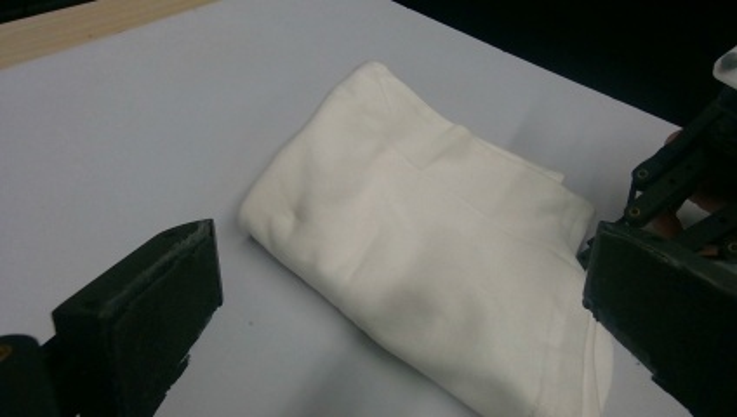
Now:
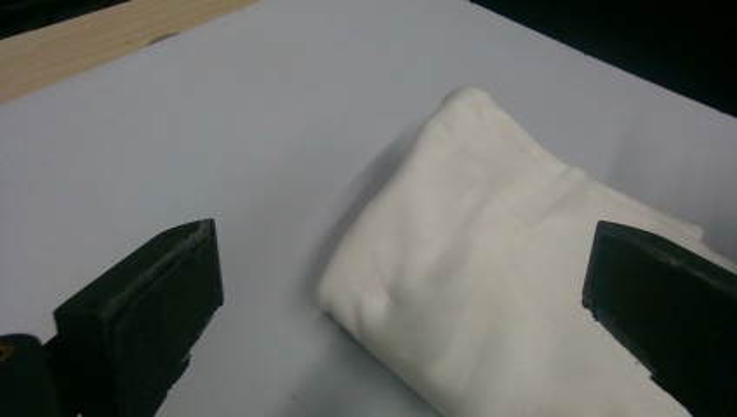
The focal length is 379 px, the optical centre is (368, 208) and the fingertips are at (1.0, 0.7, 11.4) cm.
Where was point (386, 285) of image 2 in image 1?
[293, 207]
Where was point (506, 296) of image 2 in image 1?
[393, 217]
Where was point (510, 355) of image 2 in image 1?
[389, 256]
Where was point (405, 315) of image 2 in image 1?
[306, 228]
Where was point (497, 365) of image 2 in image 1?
[378, 263]
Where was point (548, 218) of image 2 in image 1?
[435, 163]
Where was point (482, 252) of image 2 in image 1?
[375, 185]
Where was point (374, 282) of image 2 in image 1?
[283, 205]
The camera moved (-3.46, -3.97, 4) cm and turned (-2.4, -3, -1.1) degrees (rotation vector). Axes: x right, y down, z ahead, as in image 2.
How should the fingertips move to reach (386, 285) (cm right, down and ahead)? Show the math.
Same point in image 1: (293, 207)
Lens distortion: small
Corrected for the turn = (293, 207) rotated by (2.4, 3, 1.1) degrees = (314, 190)
Disparity in y = 190 - 285 = -95 px
Pixels from centre = 190 - 208 = -18 px
Depth = (focal length · move down - pixels from centre · move ahead) / disparity = (379 · (-3.97) - (-18) · 4) / (-95) = (-1504.63 - (-72)) / (-95) = -1432.63 / (-95) = 15.1 cm
Right of the camera = (x - centre x) · depth / focal length = (386 - 368) · 15.1 / 379 = 0.7 cm
Down from the camera = (y - centre y) · depth / focal length = (285 - 208) · 15.1 / 379 = 3.1 cm
Offset = (right, down, depth) - fingertips = (0.7, 3.1, 15.1) - (1.0, 0.7, 11.4) = (-0.3, 2.4, 3.7) cm
Between the fingers? no
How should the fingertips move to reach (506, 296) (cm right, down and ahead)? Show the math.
Same point in image 1: (393, 217)
Lens distortion: small
Corrected for the turn = (393, 217) rotated by (2.4, 3, 1.1) degrees = (413, 202)
Disparity in y = 202 - 296 = -94 px
Pixels from centre = 202 - 208 = -6 px
Depth = (focal length · move down - pixels from centre · move ahead) / disparity = (379 · (-3.97) - (-6) · 4) / (-94) = (-1504.63 - (-24)) / (-94) = -1480.63 / (-94) = 15.8 cm
Right of the camera = (x - centre x) · depth / focal length = (506 - 368) · 15.8 / 379 = 5.8 cm
Down from the camera = (y - centre y) · depth / focal length = (296 - 208) · 15.8 / 379 = 3.7 cm
Offset = (right, down, depth) - fingertips = (5.8, 3.7, 15.8) - (1.0, 0.7, 11.4) = (4.8, 3.0, 4.4) cm
Between the fingers? no
